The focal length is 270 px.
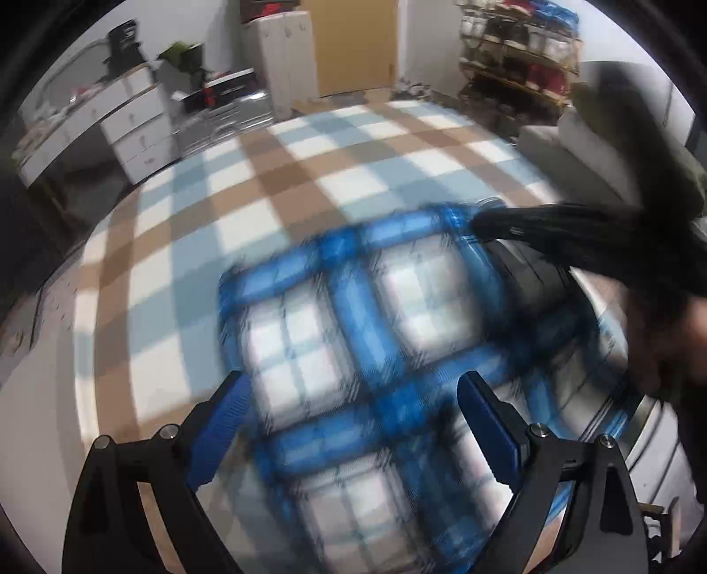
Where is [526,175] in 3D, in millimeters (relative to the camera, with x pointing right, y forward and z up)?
(281, 343, 204)

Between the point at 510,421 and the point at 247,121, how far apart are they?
139.1 cm

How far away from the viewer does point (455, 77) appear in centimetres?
130.9

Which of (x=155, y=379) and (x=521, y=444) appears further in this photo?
(x=155, y=379)

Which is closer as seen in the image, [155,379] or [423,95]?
[155,379]

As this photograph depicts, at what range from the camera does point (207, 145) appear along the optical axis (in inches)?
39.20

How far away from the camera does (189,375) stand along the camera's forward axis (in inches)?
7.09

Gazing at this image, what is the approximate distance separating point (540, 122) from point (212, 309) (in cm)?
155.4

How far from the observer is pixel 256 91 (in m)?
0.933

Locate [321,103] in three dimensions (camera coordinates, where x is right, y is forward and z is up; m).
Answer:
(-0.169, 1.185, 1.059)

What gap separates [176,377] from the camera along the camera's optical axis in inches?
7.03

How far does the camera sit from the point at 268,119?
1.053m

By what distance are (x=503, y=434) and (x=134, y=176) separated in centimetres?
172.2

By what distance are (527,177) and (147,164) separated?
5.364ft

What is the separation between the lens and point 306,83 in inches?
44.43

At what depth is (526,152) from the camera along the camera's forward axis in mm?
385

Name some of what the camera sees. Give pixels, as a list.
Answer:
- checked bed (248,186)
